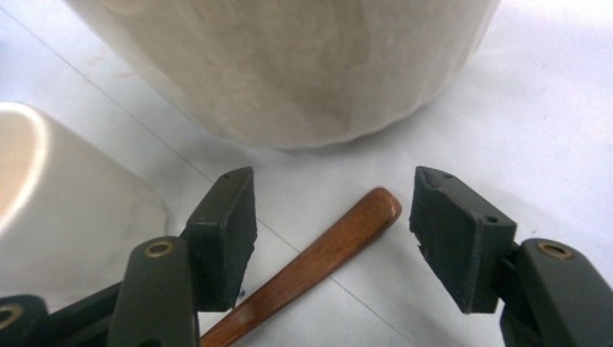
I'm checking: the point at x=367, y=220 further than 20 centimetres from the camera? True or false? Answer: False
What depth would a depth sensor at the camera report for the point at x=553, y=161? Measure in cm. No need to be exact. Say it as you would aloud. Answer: Thirteen centimetres
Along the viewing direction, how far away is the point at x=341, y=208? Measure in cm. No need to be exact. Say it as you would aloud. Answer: Fourteen centimetres
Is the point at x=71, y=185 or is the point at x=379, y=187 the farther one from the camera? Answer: The point at x=379, y=187
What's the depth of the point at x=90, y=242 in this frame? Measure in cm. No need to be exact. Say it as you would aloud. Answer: Eleven centimetres
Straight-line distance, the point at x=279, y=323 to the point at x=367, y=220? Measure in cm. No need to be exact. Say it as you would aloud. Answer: Five centimetres
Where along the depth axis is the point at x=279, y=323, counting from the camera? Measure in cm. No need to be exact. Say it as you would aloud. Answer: Twelve centimetres
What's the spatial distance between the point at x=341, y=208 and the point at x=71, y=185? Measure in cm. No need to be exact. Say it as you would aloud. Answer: Ten centimetres
